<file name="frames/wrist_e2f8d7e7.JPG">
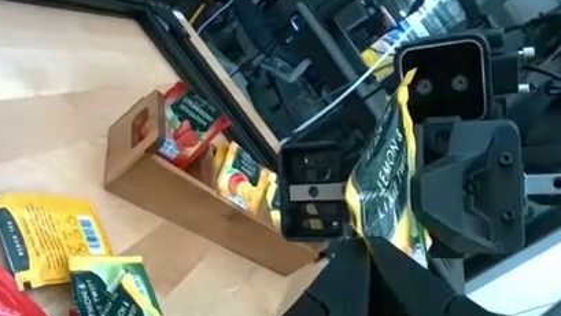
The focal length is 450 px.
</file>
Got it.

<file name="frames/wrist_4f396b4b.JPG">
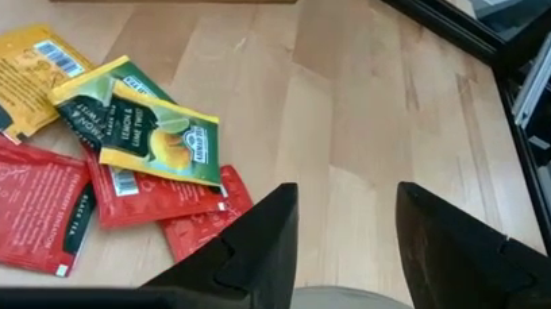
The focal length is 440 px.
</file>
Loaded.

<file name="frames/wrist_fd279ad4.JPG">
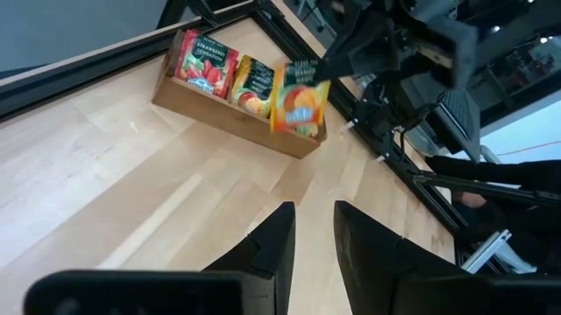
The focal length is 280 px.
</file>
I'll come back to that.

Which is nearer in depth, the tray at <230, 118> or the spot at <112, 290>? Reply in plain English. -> It's the spot at <112, 290>.
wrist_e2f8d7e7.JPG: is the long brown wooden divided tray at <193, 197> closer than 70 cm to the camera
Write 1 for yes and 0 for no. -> 1
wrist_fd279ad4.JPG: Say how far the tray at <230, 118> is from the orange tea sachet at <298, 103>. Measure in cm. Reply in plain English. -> Roughly 11.6 cm.
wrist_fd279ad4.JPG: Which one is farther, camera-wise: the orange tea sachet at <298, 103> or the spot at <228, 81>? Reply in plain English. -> The spot at <228, 81>, it's more distant.
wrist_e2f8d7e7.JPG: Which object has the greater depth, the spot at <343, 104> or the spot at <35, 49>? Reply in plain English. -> Looks like the spot at <343, 104>.
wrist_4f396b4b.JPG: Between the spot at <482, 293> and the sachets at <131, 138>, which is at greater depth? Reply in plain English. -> It's the sachets at <131, 138>.
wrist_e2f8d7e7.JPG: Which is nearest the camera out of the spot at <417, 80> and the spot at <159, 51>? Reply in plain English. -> the spot at <417, 80>
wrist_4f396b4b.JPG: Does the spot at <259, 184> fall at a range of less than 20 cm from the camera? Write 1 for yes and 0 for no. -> 0
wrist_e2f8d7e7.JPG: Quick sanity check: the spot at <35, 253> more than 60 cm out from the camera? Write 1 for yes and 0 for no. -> 0
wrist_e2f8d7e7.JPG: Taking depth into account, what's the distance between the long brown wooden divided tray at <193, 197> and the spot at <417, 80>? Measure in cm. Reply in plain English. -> I get 23.1 cm.
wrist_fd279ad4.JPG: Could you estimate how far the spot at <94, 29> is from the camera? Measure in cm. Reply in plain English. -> That's 132.6 cm.
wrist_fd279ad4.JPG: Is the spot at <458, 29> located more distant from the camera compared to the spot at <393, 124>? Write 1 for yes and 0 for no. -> 0
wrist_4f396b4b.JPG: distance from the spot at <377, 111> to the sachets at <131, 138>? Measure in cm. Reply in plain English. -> roughly 25.1 cm
